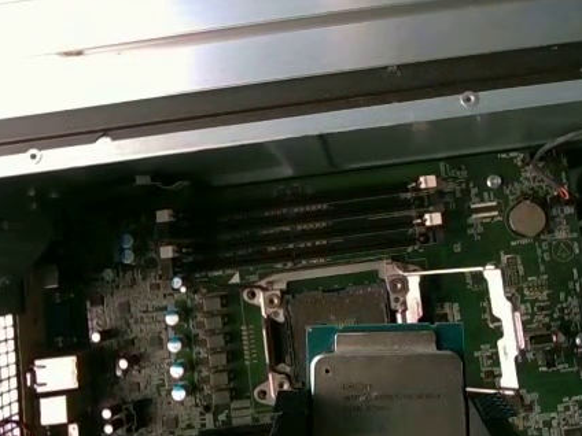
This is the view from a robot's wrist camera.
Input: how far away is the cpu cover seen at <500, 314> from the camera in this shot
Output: 29.7 centimetres
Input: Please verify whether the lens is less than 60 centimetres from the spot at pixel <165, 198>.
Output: Yes
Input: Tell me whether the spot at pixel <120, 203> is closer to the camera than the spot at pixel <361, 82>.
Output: No
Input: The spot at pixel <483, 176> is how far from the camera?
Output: 30.3 centimetres
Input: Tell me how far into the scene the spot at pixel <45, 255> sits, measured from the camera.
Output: 31.0 centimetres
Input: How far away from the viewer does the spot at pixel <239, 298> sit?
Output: 31.8 centimetres
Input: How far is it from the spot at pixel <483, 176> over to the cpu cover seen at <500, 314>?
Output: 7.9 centimetres
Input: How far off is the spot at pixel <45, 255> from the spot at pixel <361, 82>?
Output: 21.6 centimetres
